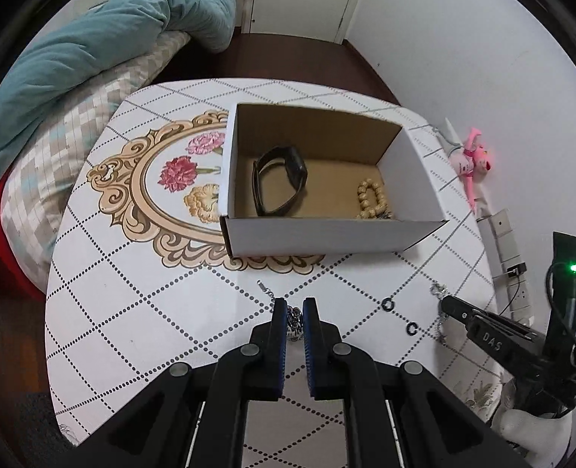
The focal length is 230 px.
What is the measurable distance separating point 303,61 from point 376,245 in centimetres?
162.8

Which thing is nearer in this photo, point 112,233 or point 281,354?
point 281,354

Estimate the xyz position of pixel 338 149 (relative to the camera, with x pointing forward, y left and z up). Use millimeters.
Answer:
(240, -55, 94)

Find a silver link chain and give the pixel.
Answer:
(294, 322)

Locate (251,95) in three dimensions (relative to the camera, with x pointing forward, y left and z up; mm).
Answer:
(295, 55, 206)

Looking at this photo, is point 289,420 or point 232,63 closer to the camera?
point 289,420

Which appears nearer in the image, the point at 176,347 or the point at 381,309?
the point at 176,347

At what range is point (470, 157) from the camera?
59.2cm

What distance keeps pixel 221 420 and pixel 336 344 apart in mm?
51

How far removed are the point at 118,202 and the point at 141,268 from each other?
8.4 centimetres

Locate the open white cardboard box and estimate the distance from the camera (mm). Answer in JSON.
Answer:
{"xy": [328, 235], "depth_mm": 166}

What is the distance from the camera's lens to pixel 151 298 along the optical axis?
0.17m

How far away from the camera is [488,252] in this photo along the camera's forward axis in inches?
23.91

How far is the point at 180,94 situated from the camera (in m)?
0.28

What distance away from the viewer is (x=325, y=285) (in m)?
0.20

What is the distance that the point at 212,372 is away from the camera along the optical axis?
0.229 ft

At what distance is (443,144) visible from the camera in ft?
2.31

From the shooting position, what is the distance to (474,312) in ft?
0.49

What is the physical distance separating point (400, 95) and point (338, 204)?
1294mm
